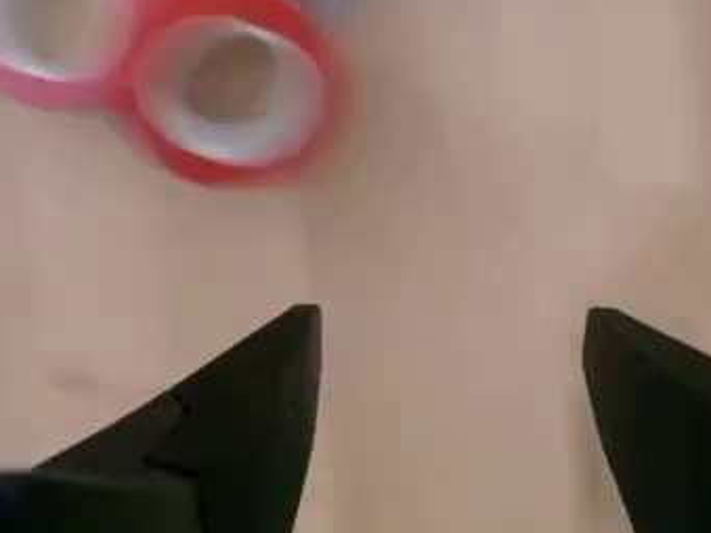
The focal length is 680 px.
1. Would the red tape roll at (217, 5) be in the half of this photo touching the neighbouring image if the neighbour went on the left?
yes
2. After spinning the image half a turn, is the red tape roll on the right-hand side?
yes
